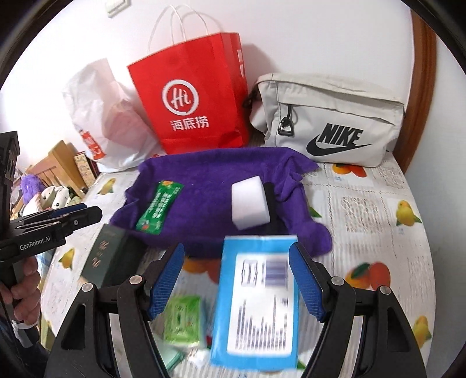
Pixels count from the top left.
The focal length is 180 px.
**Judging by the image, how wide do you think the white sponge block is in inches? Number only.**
2.0

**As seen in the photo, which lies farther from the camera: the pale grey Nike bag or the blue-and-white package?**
pale grey Nike bag

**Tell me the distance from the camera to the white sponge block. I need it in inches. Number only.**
9.8

